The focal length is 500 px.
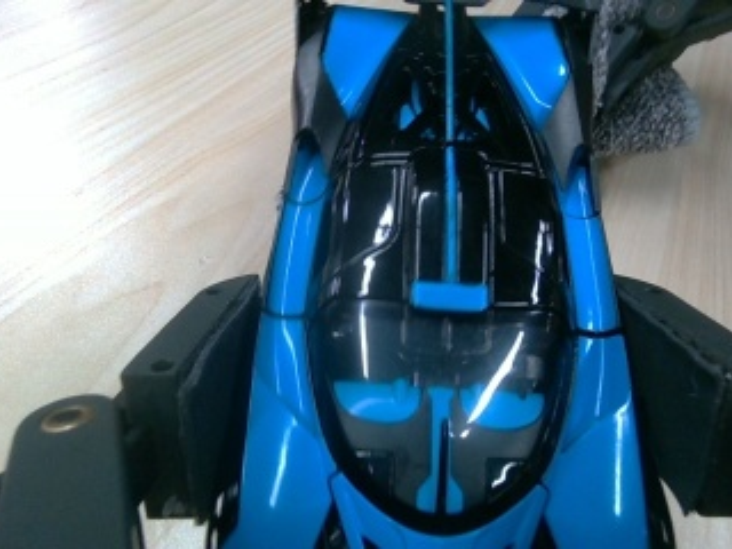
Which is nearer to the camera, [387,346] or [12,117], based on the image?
[387,346]

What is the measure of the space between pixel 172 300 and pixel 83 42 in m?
0.168

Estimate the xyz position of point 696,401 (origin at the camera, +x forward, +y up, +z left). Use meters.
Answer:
(0.065, -0.017, -0.045)

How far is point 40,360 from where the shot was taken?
0.129 m

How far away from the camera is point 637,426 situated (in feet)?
0.233

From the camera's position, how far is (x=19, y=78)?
21.2 centimetres

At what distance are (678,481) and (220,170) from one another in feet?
0.534

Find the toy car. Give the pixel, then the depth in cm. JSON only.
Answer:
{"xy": [444, 229], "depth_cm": 8.0}

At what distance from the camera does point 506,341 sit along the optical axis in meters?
0.075

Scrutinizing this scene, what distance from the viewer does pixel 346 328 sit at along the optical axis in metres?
0.078

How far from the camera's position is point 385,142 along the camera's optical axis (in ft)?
0.281

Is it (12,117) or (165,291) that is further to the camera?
(12,117)

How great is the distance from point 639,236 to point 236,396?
15.1 cm

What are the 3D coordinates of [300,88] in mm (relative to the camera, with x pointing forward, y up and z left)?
(92, 35, 12)

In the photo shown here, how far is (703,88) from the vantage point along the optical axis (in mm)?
242

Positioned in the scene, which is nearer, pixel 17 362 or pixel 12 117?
pixel 17 362

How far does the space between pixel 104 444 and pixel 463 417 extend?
0.153ft

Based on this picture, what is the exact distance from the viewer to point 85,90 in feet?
0.689
